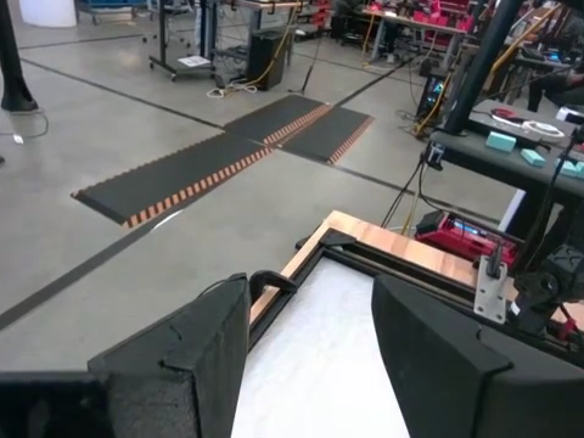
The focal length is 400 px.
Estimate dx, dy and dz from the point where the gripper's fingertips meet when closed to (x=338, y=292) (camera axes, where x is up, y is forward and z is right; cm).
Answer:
(-10.7, 57.2, 7.4)

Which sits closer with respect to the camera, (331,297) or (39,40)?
(331,297)

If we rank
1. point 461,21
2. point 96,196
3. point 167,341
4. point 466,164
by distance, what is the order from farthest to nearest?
point 461,21
point 96,196
point 466,164
point 167,341

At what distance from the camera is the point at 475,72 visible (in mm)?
965

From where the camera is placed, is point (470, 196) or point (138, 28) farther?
point (138, 28)

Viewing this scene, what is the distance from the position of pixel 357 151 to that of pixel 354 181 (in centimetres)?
54.5

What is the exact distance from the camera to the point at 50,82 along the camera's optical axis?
3.642 metres

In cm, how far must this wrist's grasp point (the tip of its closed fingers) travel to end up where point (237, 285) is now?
2.3

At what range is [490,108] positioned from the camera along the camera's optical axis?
1.244m

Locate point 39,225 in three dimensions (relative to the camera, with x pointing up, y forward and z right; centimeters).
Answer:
(-3.5, 197.6, -130.7)

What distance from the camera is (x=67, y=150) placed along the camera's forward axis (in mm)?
2653

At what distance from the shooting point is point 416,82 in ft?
17.611

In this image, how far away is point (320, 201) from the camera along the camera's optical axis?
2.550m

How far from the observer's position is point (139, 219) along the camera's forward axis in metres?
2.136

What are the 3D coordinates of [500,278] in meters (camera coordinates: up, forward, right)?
(-0.111, 0.748, 0.390)

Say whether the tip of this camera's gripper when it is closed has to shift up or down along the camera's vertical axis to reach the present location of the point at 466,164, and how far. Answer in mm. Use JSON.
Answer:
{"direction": "up", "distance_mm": 155}

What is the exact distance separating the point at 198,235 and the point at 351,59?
4.665 metres

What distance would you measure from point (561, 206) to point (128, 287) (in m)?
1.598

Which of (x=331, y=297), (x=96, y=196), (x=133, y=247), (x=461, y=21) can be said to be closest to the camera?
(x=331, y=297)

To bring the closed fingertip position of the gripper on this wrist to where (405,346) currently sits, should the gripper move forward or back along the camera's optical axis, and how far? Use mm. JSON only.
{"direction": "back", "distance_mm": 24}

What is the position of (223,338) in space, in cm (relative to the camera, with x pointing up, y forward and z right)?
(-2.3, 7.5, -1.3)

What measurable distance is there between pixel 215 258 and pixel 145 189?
2.531 ft

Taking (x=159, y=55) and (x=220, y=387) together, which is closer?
(x=220, y=387)

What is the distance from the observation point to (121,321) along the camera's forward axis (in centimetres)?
156.3

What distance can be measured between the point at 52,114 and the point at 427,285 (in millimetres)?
3328

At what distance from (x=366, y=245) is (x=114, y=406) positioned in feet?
2.544

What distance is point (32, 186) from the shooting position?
2251 millimetres
